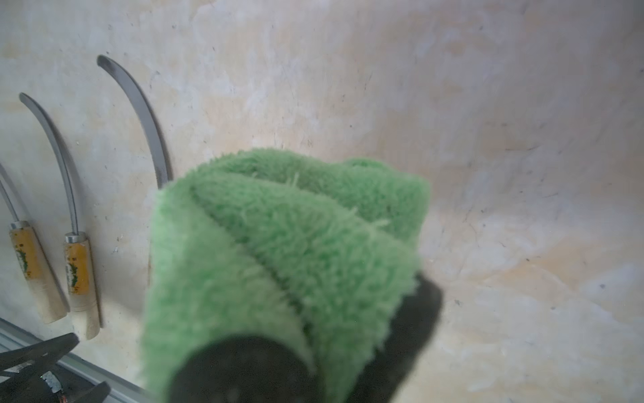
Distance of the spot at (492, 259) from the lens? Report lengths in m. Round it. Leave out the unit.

0.14

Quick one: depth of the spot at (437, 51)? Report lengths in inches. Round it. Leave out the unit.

5

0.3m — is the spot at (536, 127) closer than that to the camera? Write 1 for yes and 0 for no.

1

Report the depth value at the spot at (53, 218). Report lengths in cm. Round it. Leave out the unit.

30

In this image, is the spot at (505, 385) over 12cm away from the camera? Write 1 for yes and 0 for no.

1

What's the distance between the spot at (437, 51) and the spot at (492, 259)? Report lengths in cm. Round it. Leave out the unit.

12

